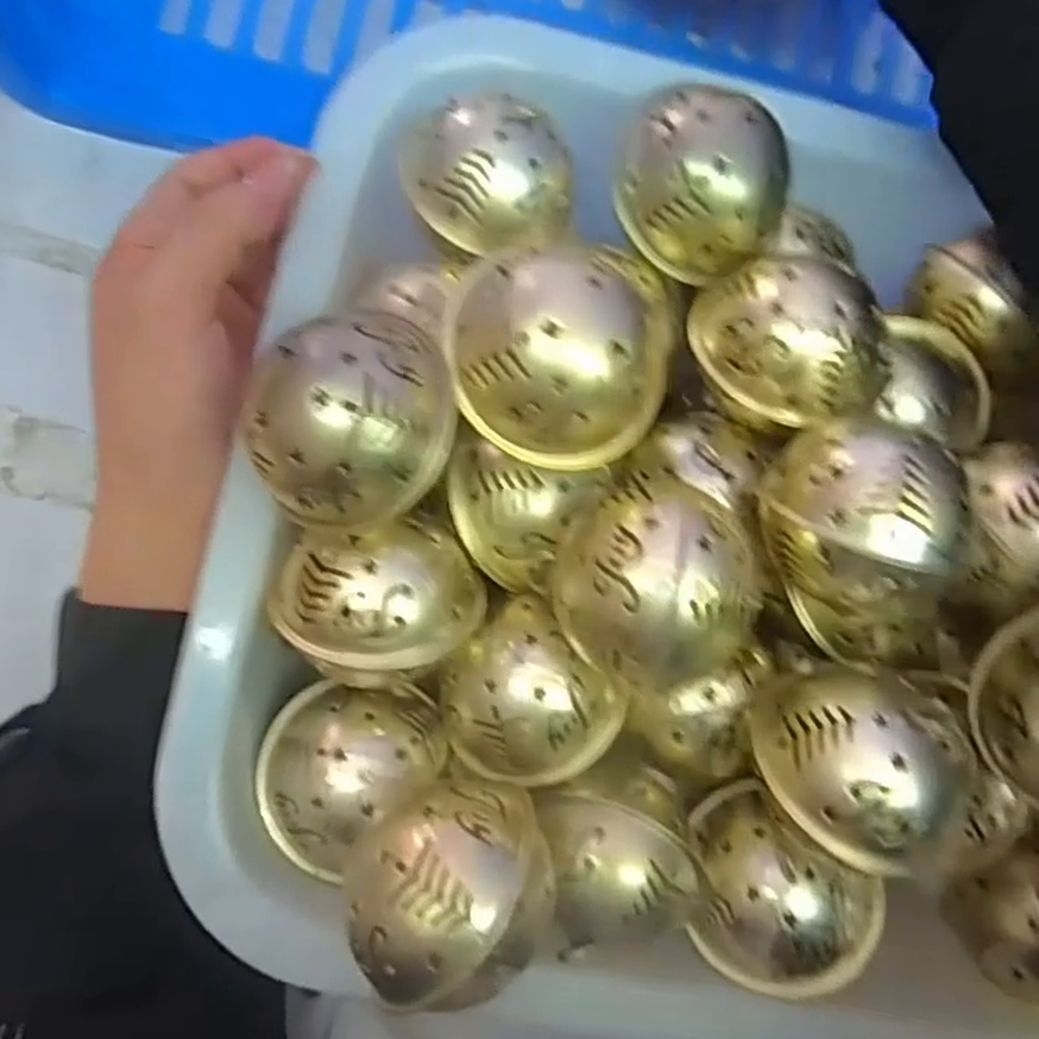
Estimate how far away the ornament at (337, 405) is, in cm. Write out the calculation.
Opposite edges: (351, 310), (349, 528)
Physical size: about 5.7 cm
Apparent size = sqrt((351 - 349)^2 + (528 - 310)^2) = 218 px
Focal length: about 850 px
Depth = focal length * physical size / apparent size = 850 * 5.7 / 218 = 22.2 cm
